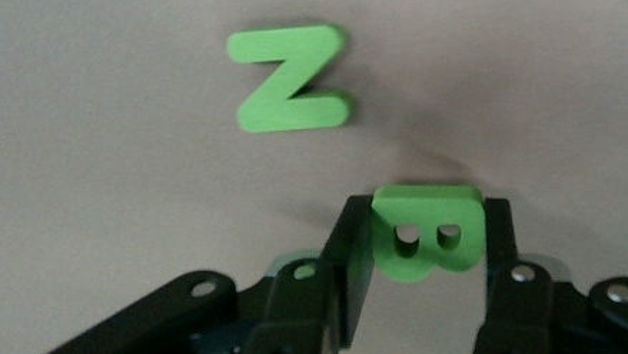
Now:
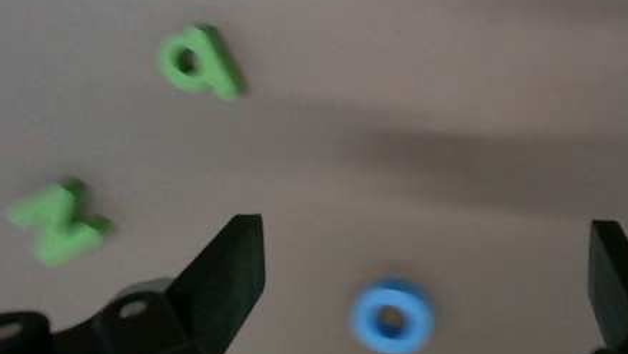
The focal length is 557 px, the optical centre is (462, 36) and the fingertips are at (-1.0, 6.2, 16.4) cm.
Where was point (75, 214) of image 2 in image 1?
[320, 73]
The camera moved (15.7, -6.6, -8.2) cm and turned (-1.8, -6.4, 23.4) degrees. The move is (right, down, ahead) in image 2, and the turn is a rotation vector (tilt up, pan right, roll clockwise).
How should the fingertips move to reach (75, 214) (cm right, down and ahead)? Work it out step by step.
Same point in image 1: (320, 73)
Lens distortion: small
Without the rotation = (320, 73) rotated by (1.8, 6.4, -23.4) degrees = (405, 95)
Disparity in x = 405 - 75 = 330 px
Pixels from centre = 405 - 462 = -57 px
Depth = (focal length × move right - pixels from centre × move ahead) / disparity = (557 × 15.7 - (-57) × (-8.2)) / 330 = (8744.9 - 467.4) / 330 = 8277.5 / 330 = 25.1 cm
Right of the camera ≈ -17.7 cm
Down from the camera ≈ 8.1 cm
From the fingertips = (right, down, depth) - fingertips = (-17.7, 8.1, 25.1) - (-1.0, 6.2, 16.4) = (-16.7, 1.9, 8.7) cm
If I closed now, would that point be between the fingertips? no
